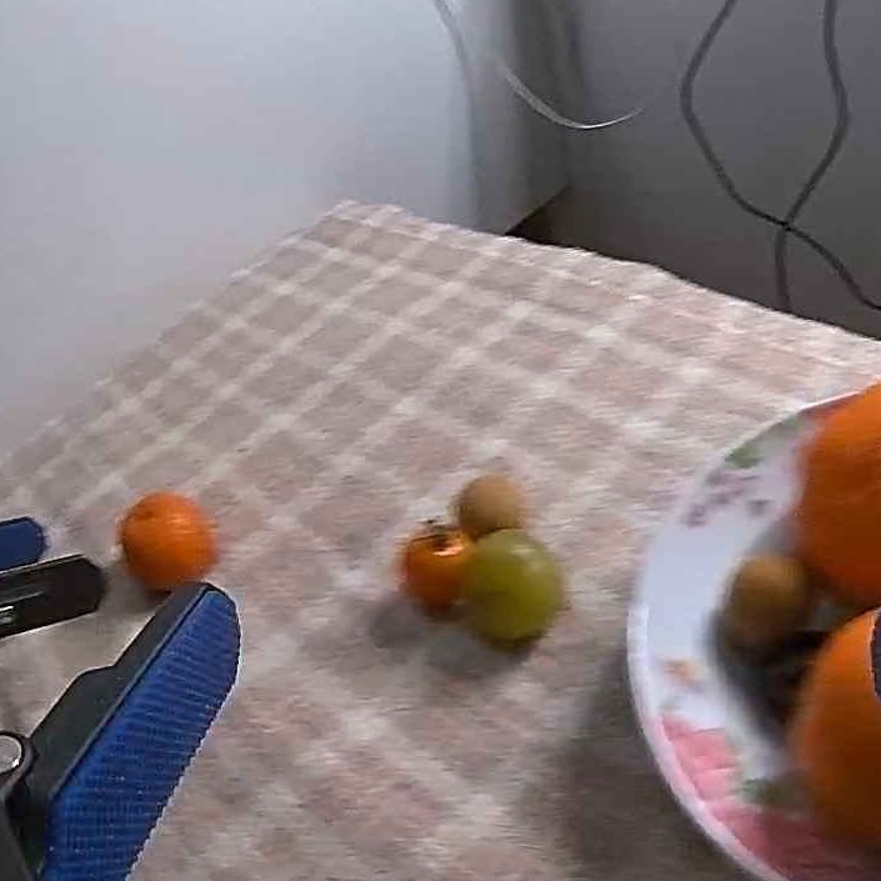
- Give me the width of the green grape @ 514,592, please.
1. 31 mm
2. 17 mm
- 1
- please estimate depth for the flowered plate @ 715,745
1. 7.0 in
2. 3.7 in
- 1
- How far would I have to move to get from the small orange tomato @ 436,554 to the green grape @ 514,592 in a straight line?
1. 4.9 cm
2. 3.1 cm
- 2
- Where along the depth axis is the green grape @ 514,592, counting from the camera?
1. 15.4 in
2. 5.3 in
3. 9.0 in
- 3
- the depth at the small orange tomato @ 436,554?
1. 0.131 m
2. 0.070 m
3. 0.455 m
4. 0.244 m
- 4
